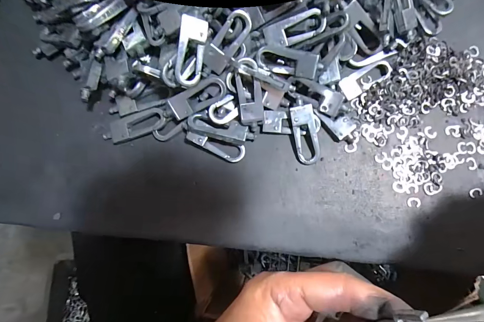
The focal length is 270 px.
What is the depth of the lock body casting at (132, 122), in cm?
18.0
